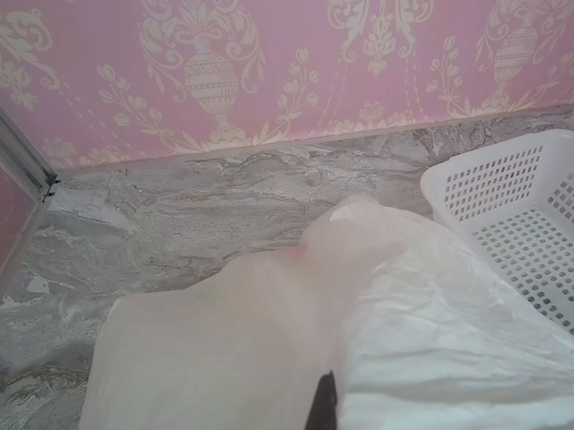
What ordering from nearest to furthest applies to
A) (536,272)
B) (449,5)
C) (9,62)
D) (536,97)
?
(536,272) < (449,5) < (9,62) < (536,97)

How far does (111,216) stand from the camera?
0.523 meters

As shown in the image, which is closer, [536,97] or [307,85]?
[307,85]

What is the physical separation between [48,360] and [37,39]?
0.393 meters

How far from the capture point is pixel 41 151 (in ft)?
1.988

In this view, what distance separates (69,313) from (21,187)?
0.299 m

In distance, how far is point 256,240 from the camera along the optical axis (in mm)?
459

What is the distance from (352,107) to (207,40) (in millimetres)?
263

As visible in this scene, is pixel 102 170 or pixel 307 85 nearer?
pixel 307 85

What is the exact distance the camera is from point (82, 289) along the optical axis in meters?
0.442

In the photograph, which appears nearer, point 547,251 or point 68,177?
point 547,251

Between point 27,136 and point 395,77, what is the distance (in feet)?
2.062

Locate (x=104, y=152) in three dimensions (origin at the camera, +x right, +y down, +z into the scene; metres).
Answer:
(-0.316, -0.104, 0.615)

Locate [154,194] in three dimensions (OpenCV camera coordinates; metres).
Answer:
(-0.206, -0.032, 0.543)

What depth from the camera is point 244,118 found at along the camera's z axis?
0.585m

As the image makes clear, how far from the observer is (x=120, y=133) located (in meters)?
0.592

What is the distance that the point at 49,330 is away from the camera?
41.3 centimetres

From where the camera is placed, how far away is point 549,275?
35.3cm

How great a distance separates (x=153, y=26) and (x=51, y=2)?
0.114 m

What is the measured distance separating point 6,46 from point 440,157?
2.167 ft

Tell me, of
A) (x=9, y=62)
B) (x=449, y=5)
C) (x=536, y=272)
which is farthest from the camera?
(x=9, y=62)

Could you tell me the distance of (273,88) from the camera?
548mm

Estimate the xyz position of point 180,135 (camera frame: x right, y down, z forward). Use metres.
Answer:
(-0.185, -0.135, 0.601)
